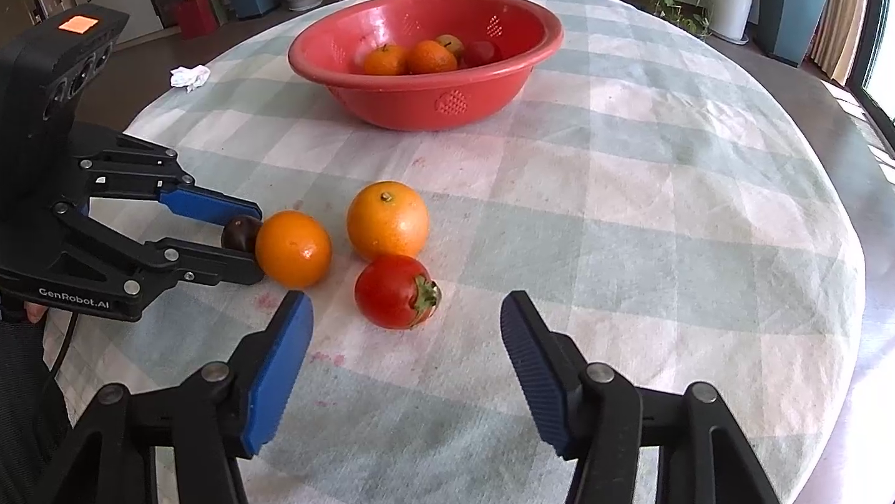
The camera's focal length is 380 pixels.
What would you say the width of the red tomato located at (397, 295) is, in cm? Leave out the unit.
3.2
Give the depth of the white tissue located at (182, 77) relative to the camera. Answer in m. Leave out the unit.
0.368
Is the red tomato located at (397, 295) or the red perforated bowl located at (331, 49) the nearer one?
red tomato
